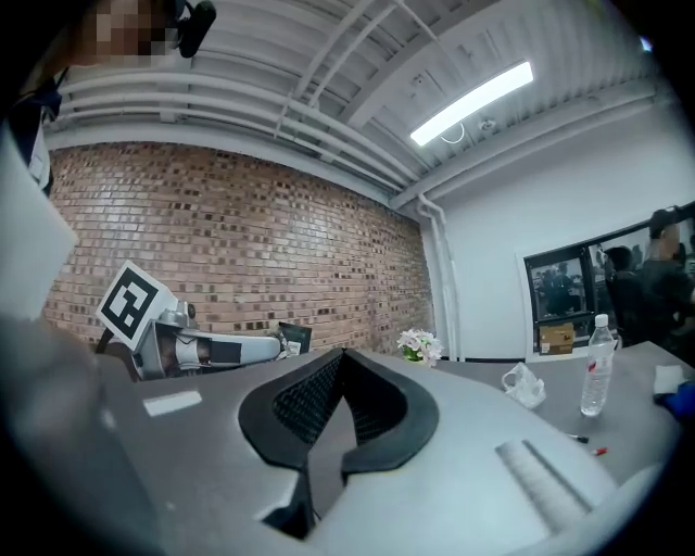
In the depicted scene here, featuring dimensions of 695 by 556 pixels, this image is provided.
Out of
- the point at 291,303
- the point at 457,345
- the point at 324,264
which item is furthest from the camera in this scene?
the point at 457,345

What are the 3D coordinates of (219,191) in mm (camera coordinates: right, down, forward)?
(-926, -586, 963)

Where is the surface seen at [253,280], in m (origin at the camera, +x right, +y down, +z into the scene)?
(-0.618, 0.065, 1.017)

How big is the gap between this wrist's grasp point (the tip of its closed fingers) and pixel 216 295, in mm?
1098

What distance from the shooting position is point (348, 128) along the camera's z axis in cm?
116.5

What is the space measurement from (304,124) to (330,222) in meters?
0.898

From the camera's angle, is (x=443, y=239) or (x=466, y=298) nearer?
(x=466, y=298)

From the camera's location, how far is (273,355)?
149 mm

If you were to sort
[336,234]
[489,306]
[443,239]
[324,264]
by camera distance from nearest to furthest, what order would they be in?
[324,264] < [336,234] < [489,306] < [443,239]

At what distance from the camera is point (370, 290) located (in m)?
1.630

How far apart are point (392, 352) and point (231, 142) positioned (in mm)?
2586

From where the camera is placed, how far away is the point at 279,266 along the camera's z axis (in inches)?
45.09

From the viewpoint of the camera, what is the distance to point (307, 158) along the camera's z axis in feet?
4.922

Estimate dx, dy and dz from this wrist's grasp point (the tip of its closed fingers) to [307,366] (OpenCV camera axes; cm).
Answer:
(-1.3, -0.3, -2.8)

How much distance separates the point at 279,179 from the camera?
1277mm

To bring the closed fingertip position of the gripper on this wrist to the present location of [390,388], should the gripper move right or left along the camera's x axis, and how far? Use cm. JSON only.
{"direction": "right", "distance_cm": 2.8}

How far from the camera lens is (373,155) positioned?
5.156ft

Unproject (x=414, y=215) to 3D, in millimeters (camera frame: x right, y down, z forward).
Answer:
(1159, -936, 2564)

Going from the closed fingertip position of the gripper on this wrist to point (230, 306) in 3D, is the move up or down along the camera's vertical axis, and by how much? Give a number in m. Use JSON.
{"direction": "down", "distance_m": 0.172}

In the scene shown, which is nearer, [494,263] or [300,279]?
[300,279]

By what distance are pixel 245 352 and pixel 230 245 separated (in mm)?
1102

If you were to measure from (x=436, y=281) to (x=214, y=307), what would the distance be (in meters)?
2.708

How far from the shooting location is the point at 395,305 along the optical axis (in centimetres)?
181.7

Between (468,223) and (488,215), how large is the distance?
0.941 feet

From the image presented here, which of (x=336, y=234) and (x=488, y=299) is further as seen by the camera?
(x=488, y=299)

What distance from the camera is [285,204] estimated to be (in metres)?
1.266

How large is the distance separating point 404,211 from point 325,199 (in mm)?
1368
